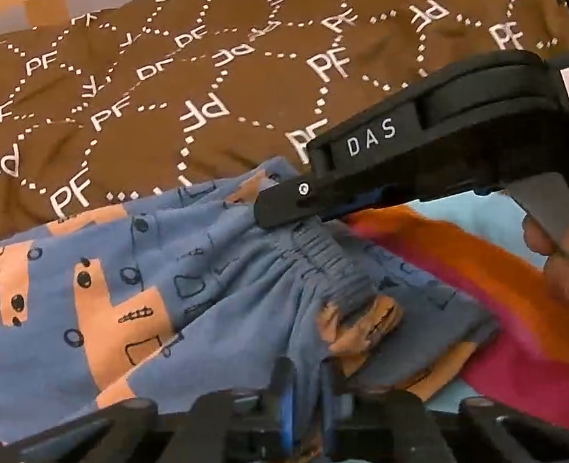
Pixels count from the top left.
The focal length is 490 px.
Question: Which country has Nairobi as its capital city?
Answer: Nairobi is the capital city of Kenya.

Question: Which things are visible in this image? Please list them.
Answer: A black gripper, a blue and orange patterned cloth, a brown fabric with white markings, and part of a person's hand are visible.

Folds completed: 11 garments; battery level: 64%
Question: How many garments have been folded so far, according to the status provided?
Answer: The status indicates that 11 garments have been folded.

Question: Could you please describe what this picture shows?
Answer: A black handheld gripper is positioned over a crumpled blue and orange patterned cloth, with a brown fabric bearing white markings behind it.

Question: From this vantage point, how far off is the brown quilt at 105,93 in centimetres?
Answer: 36.0

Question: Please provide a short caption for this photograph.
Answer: Gripper above patterned blue fabric

